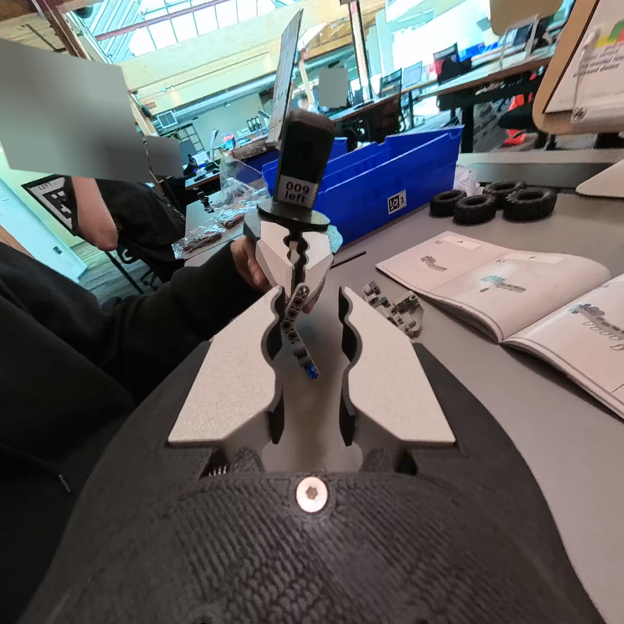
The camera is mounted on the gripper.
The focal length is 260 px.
how much behind the spot at pixel 40,600 is the spot at pixel 306,224
A: 20.6 centimeters
B: 6.0 centimeters
C: 11.1 centimeters
-> A
Work out how far the spot at pixel 462,195 is from the camera's viewpoint.
A: 42.1 centimeters
B: 83.7 centimeters
-> A
how far is the spot at pixel 265,30 from the spot at pixel 306,224 in real life
A: 2806.6 centimeters
B: 5717.7 centimeters
C: 1377.6 centimeters
D: 676.2 centimeters
-> D
Compute the norm of the vector from the spot at pixel 40,600 to the spot at pixel 587,271.
A: 67.9 centimeters
B: 127.5 centimeters
C: 36.1 centimeters
D: 239.5 centimeters
-> C
How far apart are the spot at pixel 468,30 and the spot at pixel 244,406 in real space, point to point?
A: 663.3 centimeters
B: 399.2 centimeters
-> A
Estimate the camera's range to the spot at pixel 468,30.
A: 419.3 centimeters
B: 291.5 centimeters
-> A
